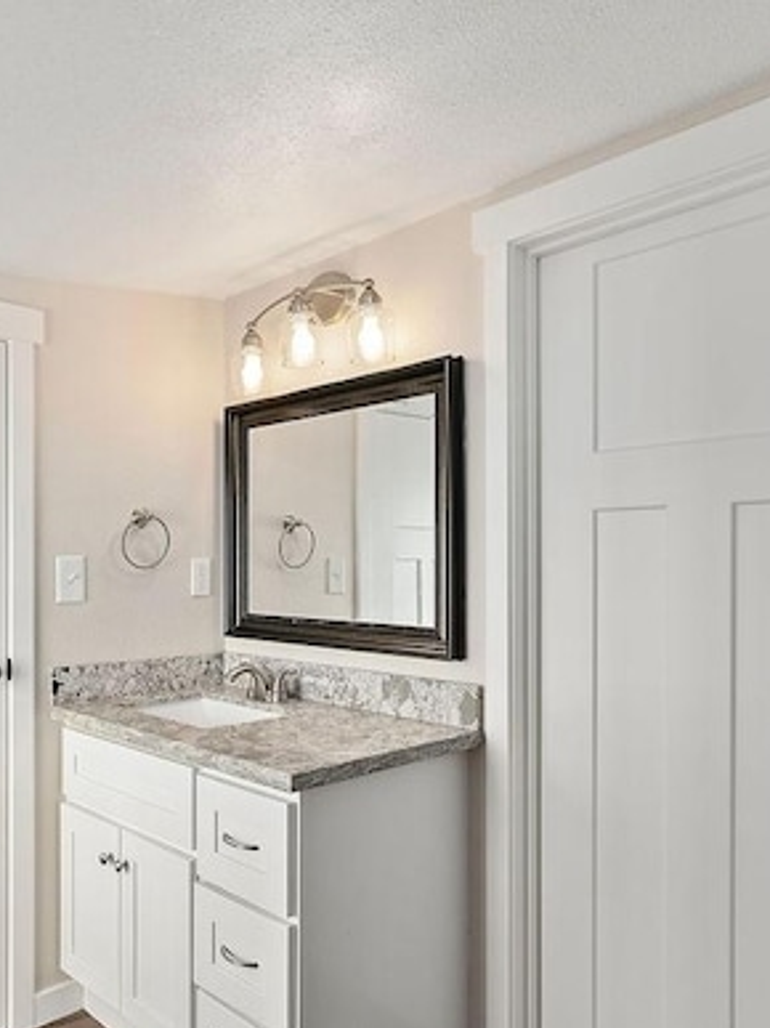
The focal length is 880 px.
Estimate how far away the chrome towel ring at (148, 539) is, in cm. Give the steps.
Edge pixels: (144, 508), (144, 571)
True size ≈ 19.9 cm
Apparent size = 571 − 508 = 63 px
Distance = focal length × true size / apparent size = 880 × 19.9 / 63 = 278.0 cm
